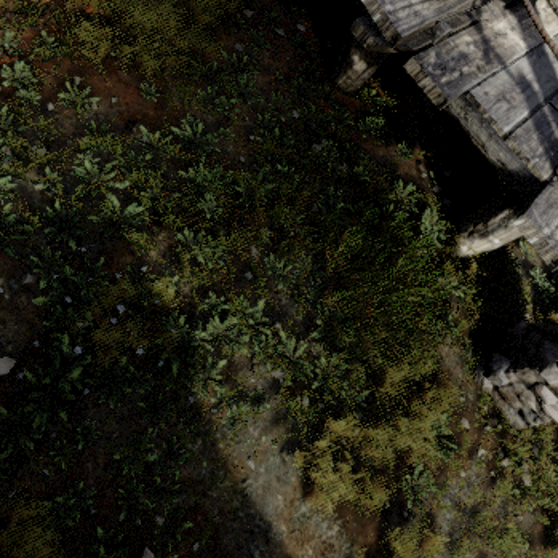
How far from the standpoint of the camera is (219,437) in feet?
12.3

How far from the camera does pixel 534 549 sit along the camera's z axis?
5.23m

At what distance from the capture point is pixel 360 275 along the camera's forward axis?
431 centimetres

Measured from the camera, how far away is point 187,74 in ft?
14.5

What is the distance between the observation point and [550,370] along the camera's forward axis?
15.0 feet

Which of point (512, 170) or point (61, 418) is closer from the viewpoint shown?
point (61, 418)

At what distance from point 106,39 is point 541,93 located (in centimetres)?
411

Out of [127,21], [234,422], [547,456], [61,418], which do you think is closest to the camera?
[61,418]

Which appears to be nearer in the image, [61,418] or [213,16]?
[61,418]

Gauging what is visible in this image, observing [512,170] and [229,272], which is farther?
[512,170]

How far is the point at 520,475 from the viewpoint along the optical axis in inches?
202

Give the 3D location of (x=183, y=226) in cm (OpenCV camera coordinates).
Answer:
(-75, -43, 394)

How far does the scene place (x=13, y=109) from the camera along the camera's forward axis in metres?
3.55

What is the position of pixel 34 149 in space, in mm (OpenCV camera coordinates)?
(-1719, -922, 3507)

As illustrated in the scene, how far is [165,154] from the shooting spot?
13.0ft

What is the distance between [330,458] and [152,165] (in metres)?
2.60

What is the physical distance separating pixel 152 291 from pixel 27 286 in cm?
78

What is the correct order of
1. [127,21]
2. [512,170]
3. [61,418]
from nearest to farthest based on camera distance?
[61,418] → [127,21] → [512,170]

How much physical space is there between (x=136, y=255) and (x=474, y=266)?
340 cm

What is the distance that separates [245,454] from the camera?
3.80m

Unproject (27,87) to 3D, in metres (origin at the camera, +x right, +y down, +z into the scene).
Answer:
(-1.82, -1.40, 3.57)

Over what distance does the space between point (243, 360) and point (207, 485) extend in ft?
2.82

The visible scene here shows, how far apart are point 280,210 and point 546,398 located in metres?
2.94
